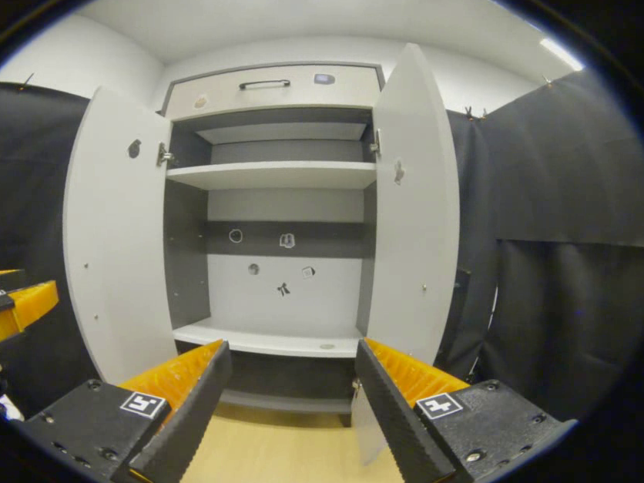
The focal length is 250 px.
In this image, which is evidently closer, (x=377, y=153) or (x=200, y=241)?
(x=377, y=153)

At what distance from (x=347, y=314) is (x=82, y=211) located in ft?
2.629

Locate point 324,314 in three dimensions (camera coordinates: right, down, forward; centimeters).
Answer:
(1.3, 28.4, 81.2)

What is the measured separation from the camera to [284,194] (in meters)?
0.778

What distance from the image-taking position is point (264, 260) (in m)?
0.793

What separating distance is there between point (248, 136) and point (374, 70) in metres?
0.427

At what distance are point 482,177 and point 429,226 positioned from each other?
3.589ft

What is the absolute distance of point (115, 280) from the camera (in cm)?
31.5

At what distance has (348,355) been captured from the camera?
0.513 meters

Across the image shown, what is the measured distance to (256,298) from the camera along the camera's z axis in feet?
2.619

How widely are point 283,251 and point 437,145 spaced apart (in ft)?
2.155

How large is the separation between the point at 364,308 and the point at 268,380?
410 millimetres

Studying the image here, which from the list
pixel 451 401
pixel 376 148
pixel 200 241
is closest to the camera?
pixel 451 401

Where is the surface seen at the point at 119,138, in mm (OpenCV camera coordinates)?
(-339, -211, 280)

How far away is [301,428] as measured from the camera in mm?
551

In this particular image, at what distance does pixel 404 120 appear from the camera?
28.1cm

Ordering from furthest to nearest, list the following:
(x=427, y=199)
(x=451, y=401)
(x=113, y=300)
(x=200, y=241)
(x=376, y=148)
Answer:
(x=200, y=241), (x=376, y=148), (x=113, y=300), (x=427, y=199), (x=451, y=401)

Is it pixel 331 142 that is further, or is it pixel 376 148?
pixel 331 142

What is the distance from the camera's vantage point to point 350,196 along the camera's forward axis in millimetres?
777

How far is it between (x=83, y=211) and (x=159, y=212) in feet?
0.733

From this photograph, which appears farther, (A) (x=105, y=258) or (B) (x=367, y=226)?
(B) (x=367, y=226)

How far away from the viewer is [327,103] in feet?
1.467

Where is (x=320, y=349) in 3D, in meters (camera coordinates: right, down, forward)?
(0.001, 0.290, 0.536)
